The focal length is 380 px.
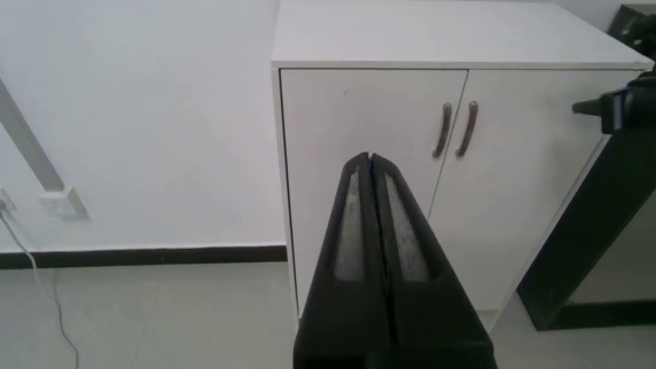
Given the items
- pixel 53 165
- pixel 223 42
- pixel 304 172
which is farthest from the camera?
pixel 53 165

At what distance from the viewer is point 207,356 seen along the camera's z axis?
3.223 ft

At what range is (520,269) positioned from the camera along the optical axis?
80.0 cm

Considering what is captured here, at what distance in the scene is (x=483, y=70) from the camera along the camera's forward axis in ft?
1.598

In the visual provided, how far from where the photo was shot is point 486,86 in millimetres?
504

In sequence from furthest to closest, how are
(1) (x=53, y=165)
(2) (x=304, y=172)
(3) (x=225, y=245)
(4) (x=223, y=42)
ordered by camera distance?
(3) (x=225, y=245), (1) (x=53, y=165), (4) (x=223, y=42), (2) (x=304, y=172)

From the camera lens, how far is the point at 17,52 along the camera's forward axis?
0.732m

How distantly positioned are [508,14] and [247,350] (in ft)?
3.137

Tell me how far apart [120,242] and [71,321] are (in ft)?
0.770

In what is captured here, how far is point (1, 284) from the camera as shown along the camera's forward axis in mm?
1116

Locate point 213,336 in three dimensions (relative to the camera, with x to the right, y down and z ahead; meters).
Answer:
(-0.302, 0.403, 1.019)

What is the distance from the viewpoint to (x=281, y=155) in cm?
54.6

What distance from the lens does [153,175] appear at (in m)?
0.941

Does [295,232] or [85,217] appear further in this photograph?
[85,217]

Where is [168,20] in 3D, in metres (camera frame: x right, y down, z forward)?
(-0.292, -0.301, 0.701)

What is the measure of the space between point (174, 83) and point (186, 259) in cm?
57.2

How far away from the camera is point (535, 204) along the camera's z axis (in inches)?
26.27

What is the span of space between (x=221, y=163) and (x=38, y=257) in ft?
2.176

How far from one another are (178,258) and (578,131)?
1.046 meters

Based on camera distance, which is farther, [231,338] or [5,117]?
[231,338]

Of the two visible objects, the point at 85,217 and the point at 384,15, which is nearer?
the point at 384,15

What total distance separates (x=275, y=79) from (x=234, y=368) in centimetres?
79.5

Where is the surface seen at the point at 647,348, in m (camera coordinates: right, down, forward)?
(0.877, 0.452, 1.019)
